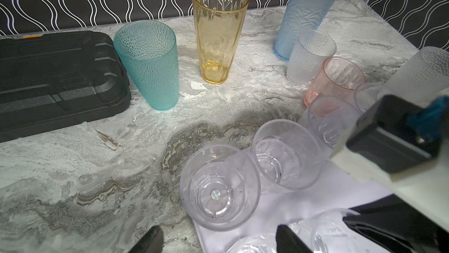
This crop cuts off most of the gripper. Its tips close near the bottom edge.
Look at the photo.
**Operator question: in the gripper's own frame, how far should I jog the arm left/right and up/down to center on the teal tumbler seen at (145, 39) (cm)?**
left 11.3 centimetres, up 10.1 centimetres

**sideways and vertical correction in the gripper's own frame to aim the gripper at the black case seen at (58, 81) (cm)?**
left 23.1 centimetres, up 5.2 centimetres

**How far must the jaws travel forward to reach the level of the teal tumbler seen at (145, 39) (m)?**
roughly 0.226 metres

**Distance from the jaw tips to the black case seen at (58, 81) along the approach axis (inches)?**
roughly 7.2 inches

